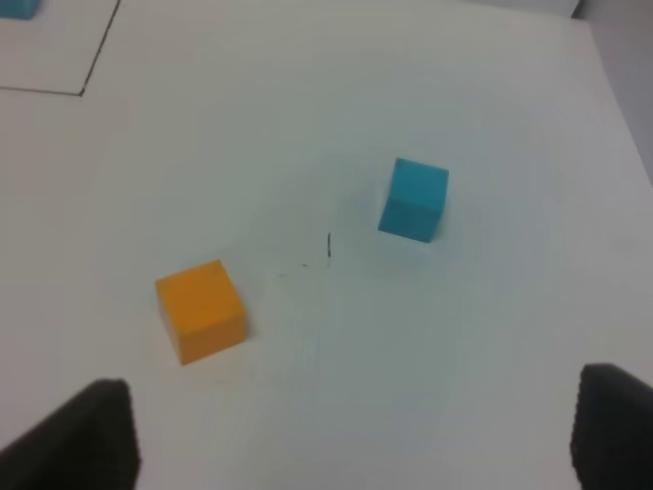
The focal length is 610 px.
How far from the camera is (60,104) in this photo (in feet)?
1.685

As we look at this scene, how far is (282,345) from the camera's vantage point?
392 mm

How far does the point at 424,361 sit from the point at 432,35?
1.278 ft

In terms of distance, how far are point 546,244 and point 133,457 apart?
414mm

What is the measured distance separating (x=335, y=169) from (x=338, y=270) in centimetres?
10.3

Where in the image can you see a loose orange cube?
(201, 309)

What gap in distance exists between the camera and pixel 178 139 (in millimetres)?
503

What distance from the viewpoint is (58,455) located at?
0.299 ft

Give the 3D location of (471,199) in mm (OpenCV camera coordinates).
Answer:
(119, -40, 497)

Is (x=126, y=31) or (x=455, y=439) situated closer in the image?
(x=455, y=439)

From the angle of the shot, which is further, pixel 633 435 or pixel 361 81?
pixel 361 81

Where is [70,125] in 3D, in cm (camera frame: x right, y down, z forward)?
(-20.4, -10.0, 49.9)

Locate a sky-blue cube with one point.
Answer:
[413, 199]

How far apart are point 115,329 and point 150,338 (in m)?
0.023

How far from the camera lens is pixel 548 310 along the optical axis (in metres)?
0.435

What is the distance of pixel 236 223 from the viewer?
452 millimetres

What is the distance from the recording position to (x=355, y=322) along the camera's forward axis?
41.0 centimetres

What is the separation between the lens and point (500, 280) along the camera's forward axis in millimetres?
448

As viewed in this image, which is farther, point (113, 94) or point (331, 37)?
point (331, 37)
